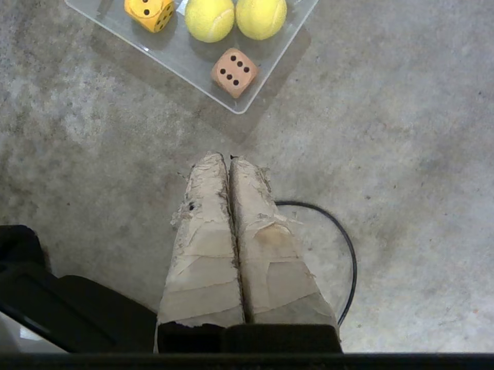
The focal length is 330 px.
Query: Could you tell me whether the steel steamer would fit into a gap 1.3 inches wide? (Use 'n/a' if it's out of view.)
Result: n/a
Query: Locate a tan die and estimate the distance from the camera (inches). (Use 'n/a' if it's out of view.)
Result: [234, 73], 17 inches
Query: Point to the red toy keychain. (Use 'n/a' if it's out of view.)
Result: n/a
